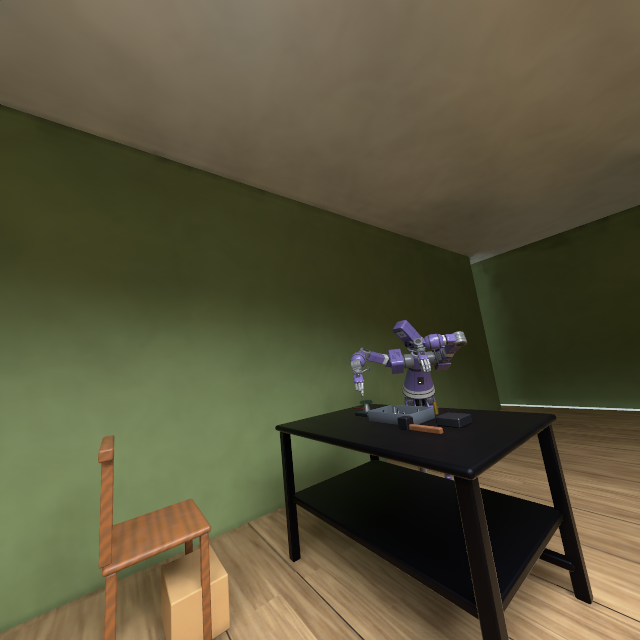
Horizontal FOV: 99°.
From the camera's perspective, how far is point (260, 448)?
7.491 feet

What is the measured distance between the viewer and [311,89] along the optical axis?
187.0 cm

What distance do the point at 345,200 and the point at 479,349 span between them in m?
3.733

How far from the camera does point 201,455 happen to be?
6.619ft

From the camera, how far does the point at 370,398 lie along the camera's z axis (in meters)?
3.138

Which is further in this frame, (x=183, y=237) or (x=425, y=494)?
(x=183, y=237)

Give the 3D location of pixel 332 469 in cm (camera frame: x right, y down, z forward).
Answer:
(12.2, 145.8, 265.2)

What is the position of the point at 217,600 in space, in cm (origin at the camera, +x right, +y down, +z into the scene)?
(-46.3, 126.8, 122.9)

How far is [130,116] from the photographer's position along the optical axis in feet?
6.296

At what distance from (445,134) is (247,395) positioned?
2.841 m

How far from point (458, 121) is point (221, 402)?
3.017 m

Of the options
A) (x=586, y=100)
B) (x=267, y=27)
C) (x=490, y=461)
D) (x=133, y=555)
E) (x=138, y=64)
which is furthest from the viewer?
(x=586, y=100)

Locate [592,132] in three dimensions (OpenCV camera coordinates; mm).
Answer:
(2549, -1754, 2542)

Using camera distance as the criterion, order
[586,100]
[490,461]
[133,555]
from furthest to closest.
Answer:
[586,100] → [133,555] → [490,461]

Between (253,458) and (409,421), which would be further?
(253,458)

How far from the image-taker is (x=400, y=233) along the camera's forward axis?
4.169m

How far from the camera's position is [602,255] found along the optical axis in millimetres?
4392

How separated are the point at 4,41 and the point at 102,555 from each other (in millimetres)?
2563

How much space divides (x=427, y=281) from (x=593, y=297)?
276.9cm

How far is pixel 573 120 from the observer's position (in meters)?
2.379

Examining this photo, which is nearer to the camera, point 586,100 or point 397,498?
point 397,498

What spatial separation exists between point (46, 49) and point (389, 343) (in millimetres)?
3630

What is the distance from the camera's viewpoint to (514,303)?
535.6 cm
